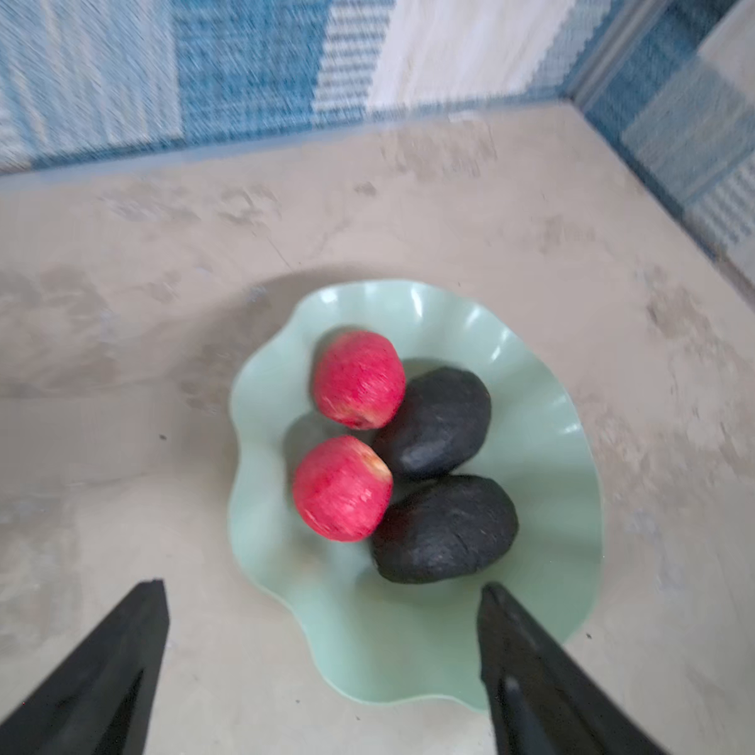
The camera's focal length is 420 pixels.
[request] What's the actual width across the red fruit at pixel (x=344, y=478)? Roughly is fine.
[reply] 55 millimetres.
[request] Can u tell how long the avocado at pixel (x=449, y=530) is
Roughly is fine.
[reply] 88 millimetres.
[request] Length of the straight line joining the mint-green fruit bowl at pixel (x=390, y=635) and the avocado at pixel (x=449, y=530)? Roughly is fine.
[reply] 61 millimetres.
